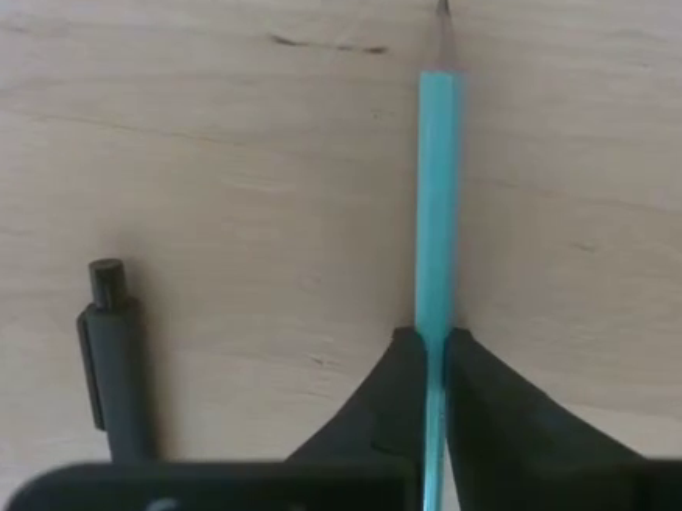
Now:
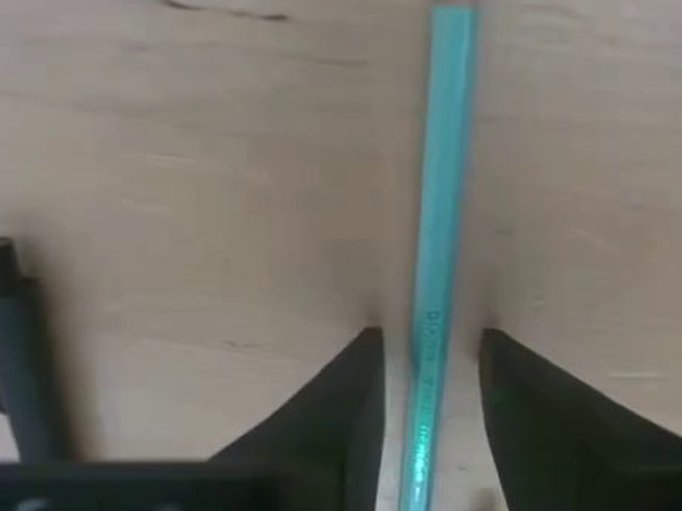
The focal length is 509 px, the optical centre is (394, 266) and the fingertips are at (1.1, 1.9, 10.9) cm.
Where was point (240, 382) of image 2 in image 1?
[318, 397]
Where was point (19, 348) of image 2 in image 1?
[122, 363]
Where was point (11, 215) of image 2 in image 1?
[115, 237]
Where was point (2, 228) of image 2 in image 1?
[110, 249]
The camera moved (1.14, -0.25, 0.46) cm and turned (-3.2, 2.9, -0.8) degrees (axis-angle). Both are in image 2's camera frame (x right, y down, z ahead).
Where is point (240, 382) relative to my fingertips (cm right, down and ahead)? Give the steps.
In image 1: (318, 397)
Lens distortion: small
Corrected for the turn = (318, 397) rotated by (3.2, -2.9, 0.8) degrees = (291, 367)
Parallax in x = 291 − 240 = 51 px
Pixels from centre = 291 − 394 = -103 px
Depth = (focal length × move right − pixels from centre × move ahead) ÷ parallax = (509 × 1.14 − (-103) × 0.46) ÷ 51 = (580.26 − (-47.38)) ÷ 51 = 627.64 ÷ 51 = 12.3 cm
Right of the camera = (x − centre x) × depth ÷ focal length = (240 − 394) × 12.3 ÷ 509 = -3.7 cm
Down from the camera = (y − centre y) × depth ÷ focal length = (382 − 266) × 12.3 ÷ 509 = 2.8 cm
Offset = (right, down, depth) − fingertips = (-3.7, 2.8, 12.3) − (1.1, 1.9, 10.9) = (-4.8, 0.9, 1.4) cm
Is that point where the fingertips would close? maybe
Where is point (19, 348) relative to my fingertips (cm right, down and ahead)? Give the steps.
In image 1: (122, 363)
Lens distortion: small
Corrected for the turn = (122, 363) rotated by (3.2, -2.9, 0.8) degrees = (89, 332)
Parallax in x = 89 − 19 = 70 px
Pixels from centre = 89 − 394 = -305 px
Depth = (focal length × move right − pixels from centre × move ahead) ÷ parallax = (509 × 1.14 − (-305) × 0.46) ÷ 70 = (580.26 − (-140.3)) ÷ 70 = 720.56 ÷ 70 = 10.3 cm
Right of the camera = (x − centre x) × depth ÷ focal length = (19 − 394) × 10.3 ÷ 509 = -7.6 cm
Down from the camera = (y − centre y) × depth ÷ focal length = (348 − 266) × 10.3 ÷ 509 = 1.7 cm
Offset = (right, down, depth) − fingertips = (-7.6, 1.7, 10.3) − (1.1, 1.9, 10.9) = (-8.7, -0.2, -0.6) cm
Is that point where the fingertips would close? no
